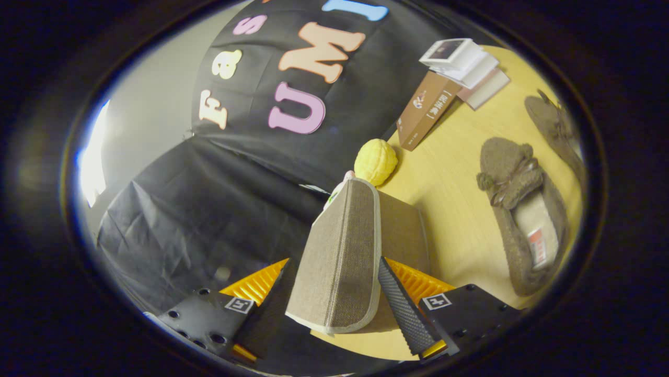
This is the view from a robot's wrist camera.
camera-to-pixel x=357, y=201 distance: 24 cm
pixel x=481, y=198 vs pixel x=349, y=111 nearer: pixel x=481, y=198
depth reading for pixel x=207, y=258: 58 cm
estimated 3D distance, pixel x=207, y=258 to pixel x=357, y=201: 81 cm
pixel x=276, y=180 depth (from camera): 104 cm
